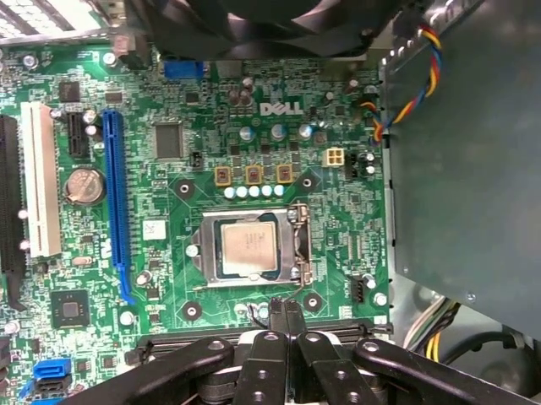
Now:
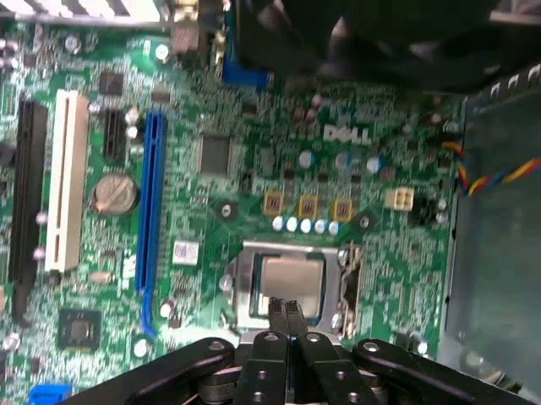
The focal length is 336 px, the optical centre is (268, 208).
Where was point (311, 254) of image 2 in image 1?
[263, 216]
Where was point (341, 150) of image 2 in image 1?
[277, 122]
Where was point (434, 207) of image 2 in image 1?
[365, 161]
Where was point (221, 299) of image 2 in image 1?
[191, 267]
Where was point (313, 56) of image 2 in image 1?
[223, 42]
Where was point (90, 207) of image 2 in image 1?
[65, 201]
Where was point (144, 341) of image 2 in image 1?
[128, 312]
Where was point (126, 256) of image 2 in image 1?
[102, 239]
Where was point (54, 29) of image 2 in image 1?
[13, 50]
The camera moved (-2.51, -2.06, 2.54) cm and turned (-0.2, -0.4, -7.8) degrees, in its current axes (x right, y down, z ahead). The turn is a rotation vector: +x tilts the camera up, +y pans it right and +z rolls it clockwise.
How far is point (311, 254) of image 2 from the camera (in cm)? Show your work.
In image 1: (263, 216)
Lens distortion: small
Without the rotation = (263, 216) rotated by (0.2, 0.4, 7.8) degrees = (264, 214)
Shift in x = 264 - 311 = -47 px
Pixels from centre = 264 - 268 = -4 px
Depth = (focal length * move right - pixels from centre * move ahead) / shift = (336 * (-2.51) - (-4) * 2.54) / (-47) = (-843.36 - (-10.16)) / (-47) = -833.2 / (-47) = 17.7 cm
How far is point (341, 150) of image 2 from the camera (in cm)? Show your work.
In image 1: (277, 122)
Lens distortion: small
Without the rotation = (277, 122) rotated by (0.2, 0.4, 7.8) degrees = (291, 123)
Shift in x = 291 - 341 = -50 px
Pixels from centre = 291 - 268 = 23 px
Depth = (focal length * move right - pixels from centre * move ahead) / shift = (336 * (-2.51) - 23 * 2.54) / (-50) = (-843.36 - 58.42) / (-50) = -901.78 / (-50) = 18.0 cm
